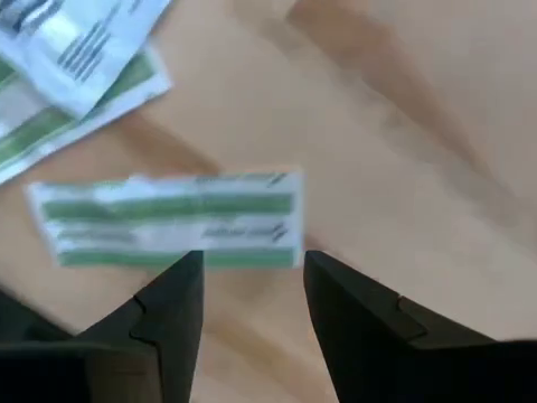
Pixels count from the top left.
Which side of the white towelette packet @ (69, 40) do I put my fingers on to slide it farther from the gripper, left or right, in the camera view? Right
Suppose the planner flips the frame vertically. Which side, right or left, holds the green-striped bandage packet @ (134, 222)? Left
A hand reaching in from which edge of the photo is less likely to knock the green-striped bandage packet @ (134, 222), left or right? Right
